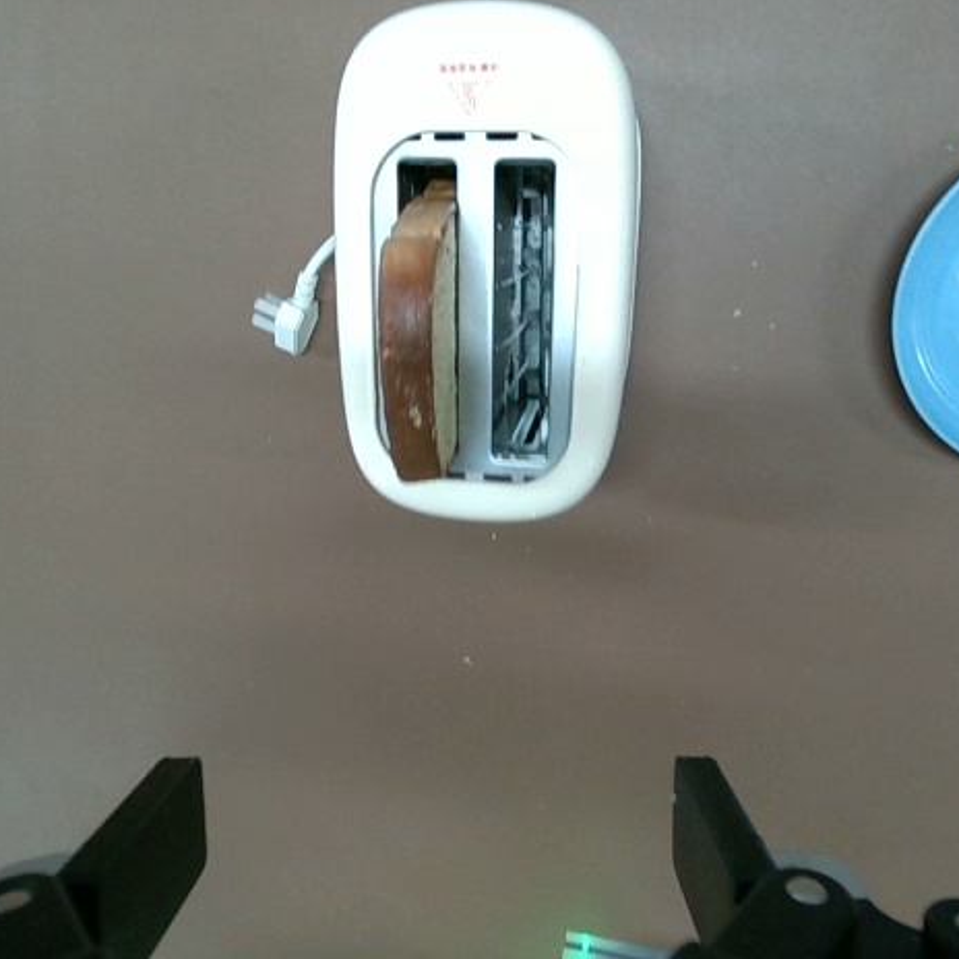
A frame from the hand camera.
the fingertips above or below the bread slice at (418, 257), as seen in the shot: below
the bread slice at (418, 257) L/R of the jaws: left
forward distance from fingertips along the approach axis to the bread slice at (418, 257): 13.0cm
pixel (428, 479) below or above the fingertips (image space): above
